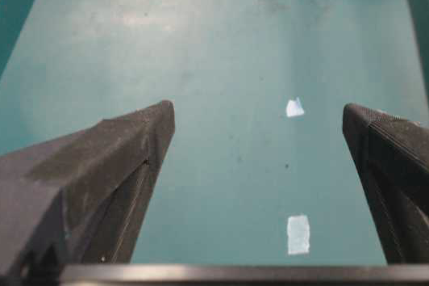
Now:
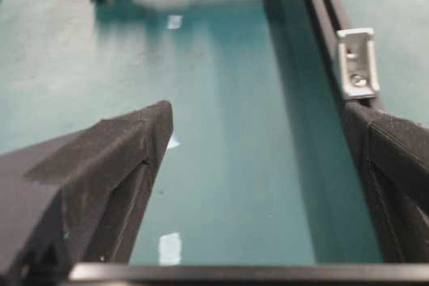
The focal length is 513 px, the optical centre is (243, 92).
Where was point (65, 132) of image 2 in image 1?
[182, 83]
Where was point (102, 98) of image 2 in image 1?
[220, 48]
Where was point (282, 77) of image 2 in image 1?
[418, 44]
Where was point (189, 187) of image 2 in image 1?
[316, 162]
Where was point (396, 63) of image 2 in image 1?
out of view
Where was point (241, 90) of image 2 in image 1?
[372, 56]
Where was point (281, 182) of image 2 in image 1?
hidden
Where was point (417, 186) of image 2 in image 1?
on the gripper
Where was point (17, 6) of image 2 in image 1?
out of view
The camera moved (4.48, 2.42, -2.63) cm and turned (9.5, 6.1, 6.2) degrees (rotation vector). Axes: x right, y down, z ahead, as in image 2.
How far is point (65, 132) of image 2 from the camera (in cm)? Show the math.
In image 1: (182, 83)
Lens distortion: small
Without the rotation = (182, 83) rotated by (-9.5, -6.1, -6.2) degrees = (129, 179)
Disparity in x = 129 - 65 = 64 px
Pixels from centre = 129 - 243 = -114 px
Depth = (focal length * move right - pixels from centre * move ahead) / disparity = (513 * 4.48 - (-114) * (-2.63)) / 64 = (2298.24 - 299.82) / 64 = 1998.42 / 64 = 31.2 cm
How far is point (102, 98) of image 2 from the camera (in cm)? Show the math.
In image 1: (220, 48)
Lens distortion: small
Without the rotation = (220, 48) rotated by (-9.5, -6.1, -6.2) degrees = (165, 139)
Disparity in x = 165 - 102 = 63 px
Pixels from centre = 165 - 243 = -78 px
Depth = (focal length * move right - pixels from centre * move ahead) / disparity = (513 * 4.48 - (-78) * (-2.63)) / 63 = (2298.24 - 205.14) / 63 = 2093.1 / 63 = 33.2 cm
